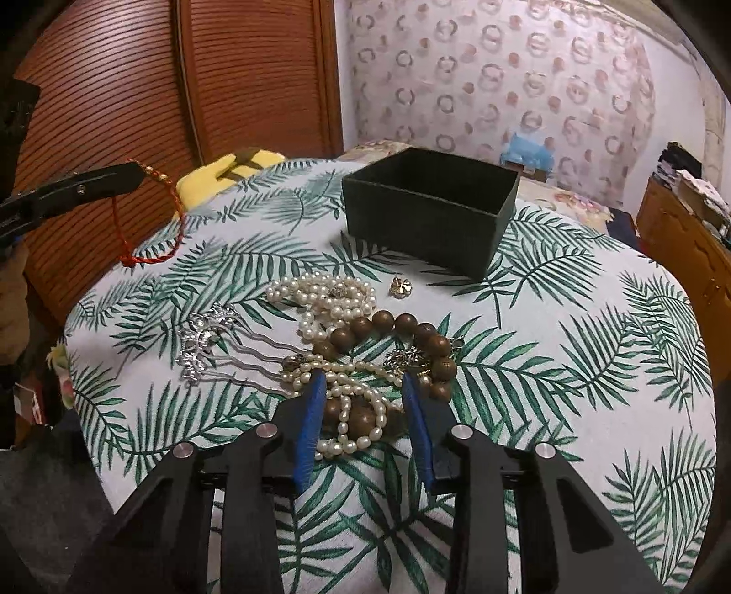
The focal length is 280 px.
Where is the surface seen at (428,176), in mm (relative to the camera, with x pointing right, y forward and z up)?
(72, 284, 147)

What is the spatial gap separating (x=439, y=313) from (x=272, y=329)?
111 millimetres

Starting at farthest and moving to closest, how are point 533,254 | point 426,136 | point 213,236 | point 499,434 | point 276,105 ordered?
point 426,136, point 276,105, point 213,236, point 533,254, point 499,434

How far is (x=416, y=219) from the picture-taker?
198 millimetres

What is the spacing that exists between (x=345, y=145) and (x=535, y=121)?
155.6 centimetres

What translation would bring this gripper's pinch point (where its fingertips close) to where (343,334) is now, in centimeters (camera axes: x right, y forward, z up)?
(-1.3, 3.2, 2.1)

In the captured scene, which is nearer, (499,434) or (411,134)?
(499,434)

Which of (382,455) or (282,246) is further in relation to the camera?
(282,246)

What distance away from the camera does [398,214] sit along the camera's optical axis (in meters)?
0.205

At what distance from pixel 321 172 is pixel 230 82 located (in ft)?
2.507

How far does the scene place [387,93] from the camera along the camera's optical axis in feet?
5.598

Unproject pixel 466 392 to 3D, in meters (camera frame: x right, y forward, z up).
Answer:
(0.056, 0.142, -0.046)

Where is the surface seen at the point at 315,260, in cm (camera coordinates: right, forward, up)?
(-4.1, 23.1, 4.0)

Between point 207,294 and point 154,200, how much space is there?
2.528ft

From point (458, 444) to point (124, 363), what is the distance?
0.784ft

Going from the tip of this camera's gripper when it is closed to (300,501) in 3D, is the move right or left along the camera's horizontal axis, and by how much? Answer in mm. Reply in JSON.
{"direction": "left", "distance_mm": 31}

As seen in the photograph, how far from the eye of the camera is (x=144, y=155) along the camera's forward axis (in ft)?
1.843

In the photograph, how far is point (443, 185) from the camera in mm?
282

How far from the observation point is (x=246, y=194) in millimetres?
358

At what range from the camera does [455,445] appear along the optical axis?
0.071 meters

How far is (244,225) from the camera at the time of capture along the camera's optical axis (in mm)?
290

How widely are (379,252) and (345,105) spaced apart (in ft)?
7.568

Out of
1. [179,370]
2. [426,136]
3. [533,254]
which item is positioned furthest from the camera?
[426,136]

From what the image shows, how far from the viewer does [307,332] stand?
0.170 meters

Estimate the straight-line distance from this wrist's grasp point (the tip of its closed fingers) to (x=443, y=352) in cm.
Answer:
4.5

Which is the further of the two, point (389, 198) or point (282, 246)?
point (282, 246)

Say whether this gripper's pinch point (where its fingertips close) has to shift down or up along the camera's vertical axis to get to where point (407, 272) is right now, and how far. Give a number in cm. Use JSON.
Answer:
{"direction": "up", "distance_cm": 6.4}
